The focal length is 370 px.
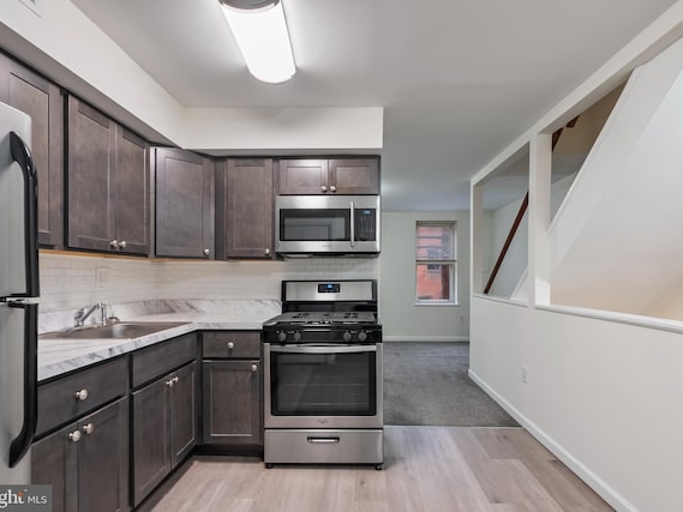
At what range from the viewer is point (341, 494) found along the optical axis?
211 centimetres

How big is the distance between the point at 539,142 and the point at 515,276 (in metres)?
3.83

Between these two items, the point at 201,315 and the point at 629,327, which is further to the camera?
the point at 201,315

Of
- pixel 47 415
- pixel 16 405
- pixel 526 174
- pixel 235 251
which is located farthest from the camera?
pixel 526 174

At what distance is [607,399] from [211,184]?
9.53 feet

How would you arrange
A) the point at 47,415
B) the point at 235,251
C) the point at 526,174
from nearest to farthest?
the point at 47,415
the point at 235,251
the point at 526,174

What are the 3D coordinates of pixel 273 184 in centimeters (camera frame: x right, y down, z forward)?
(-51, -54, 284)

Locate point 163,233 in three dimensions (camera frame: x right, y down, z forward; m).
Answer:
(-1.20, -0.15, 2.57)

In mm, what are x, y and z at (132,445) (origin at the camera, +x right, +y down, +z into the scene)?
(-1005, 914, 1840)

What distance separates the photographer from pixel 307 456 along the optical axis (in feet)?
7.87

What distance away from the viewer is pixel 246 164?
2.85 metres

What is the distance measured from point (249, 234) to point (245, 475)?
1600 mm

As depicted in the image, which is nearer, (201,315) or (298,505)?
(298,505)

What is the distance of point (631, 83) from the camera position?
1970 mm

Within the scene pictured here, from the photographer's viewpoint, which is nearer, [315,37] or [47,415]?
[47,415]

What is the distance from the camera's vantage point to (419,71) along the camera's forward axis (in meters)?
2.17

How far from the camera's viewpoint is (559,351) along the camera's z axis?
2475 millimetres

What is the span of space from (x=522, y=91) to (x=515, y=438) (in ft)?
8.09

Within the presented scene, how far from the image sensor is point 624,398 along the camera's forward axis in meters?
1.89

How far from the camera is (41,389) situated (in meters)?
1.33

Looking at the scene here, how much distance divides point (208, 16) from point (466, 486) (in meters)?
2.83

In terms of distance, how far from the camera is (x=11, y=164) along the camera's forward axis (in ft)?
3.39

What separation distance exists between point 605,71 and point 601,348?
1.57 m
